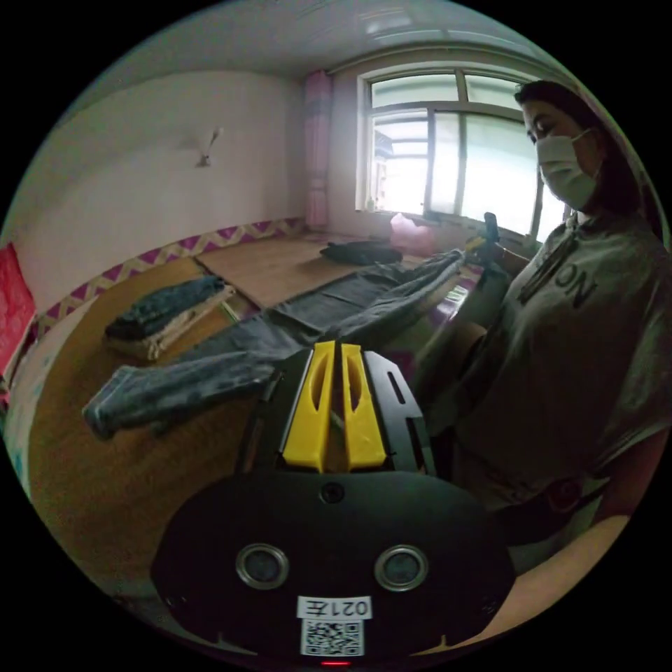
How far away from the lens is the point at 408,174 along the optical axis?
149.9 cm

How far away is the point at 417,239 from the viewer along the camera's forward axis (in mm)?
1327

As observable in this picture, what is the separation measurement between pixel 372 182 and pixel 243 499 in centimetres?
242.2

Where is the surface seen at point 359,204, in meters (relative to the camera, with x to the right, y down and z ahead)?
(0.202, -1.470, 1.823)

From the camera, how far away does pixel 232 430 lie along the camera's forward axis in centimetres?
25.6

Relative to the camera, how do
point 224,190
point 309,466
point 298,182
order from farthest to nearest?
point 298,182
point 224,190
point 309,466

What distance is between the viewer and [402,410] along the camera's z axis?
7.8 centimetres

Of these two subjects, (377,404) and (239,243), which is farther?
(239,243)

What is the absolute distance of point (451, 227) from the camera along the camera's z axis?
1.475 metres

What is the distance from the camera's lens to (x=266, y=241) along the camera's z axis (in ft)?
5.719

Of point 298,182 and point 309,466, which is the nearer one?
point 309,466

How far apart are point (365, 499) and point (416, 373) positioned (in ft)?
1.304

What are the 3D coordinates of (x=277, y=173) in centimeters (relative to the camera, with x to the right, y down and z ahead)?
(-69.9, -186.7, 166.5)

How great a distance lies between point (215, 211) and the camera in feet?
4.825

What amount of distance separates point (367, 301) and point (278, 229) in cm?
201.7

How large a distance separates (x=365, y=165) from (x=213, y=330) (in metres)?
2.196

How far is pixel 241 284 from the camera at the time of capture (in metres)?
0.773

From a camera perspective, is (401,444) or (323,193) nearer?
(401,444)

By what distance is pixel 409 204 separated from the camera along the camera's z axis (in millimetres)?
1655

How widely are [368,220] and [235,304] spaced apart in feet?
5.857

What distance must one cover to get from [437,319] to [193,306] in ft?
2.536

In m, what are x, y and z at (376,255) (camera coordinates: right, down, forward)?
(0.201, -0.482, 1.026)

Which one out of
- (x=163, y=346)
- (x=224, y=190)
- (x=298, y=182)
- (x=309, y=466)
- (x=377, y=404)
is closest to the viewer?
(x=309, y=466)
